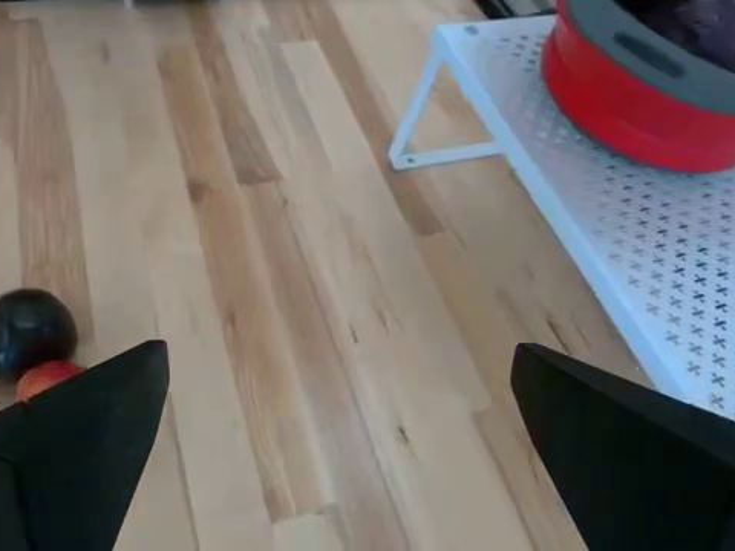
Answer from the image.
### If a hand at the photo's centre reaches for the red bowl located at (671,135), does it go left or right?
right

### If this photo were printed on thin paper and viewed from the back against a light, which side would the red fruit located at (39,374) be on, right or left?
right

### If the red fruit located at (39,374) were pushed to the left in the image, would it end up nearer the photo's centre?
no

